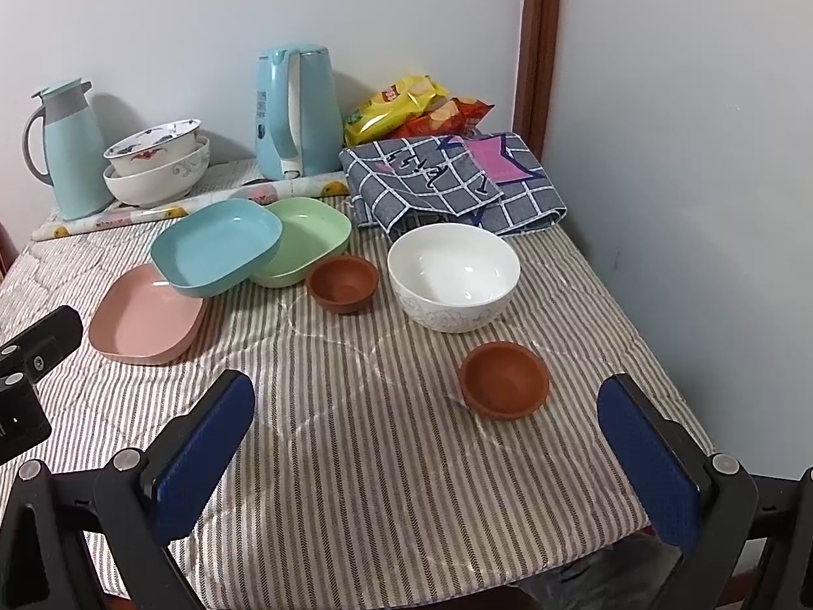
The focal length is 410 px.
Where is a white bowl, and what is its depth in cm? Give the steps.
Location: (452, 275)
Endpoints: (389, 278), (518, 278)
Apparent size = 518 - 389 = 129 px
Actual size ≈ 12.0 cm
Distance from the camera = focal length * actual size / apparent size = 410 * 12.0 / 129 = 38.1 cm
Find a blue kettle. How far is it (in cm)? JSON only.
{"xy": [299, 118], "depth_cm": 54.0}
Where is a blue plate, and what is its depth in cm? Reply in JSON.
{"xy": [205, 254], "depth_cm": 40.7}
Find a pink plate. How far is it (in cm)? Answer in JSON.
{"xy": [143, 322], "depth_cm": 36.2}
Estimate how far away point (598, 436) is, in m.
0.293
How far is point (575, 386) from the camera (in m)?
0.334
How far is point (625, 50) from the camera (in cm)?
47.9
